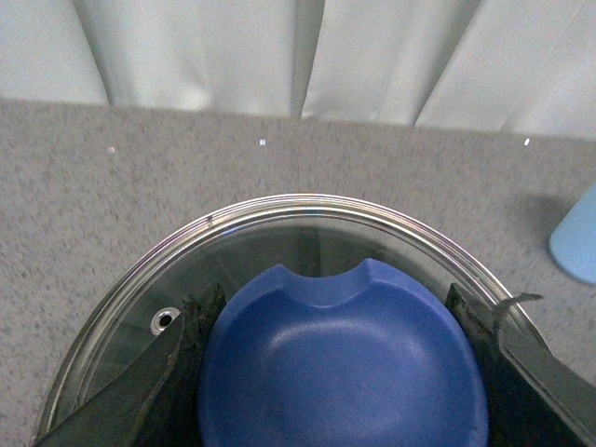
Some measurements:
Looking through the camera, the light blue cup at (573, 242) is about 29 centimetres away.
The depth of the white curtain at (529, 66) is 34 centimetres.
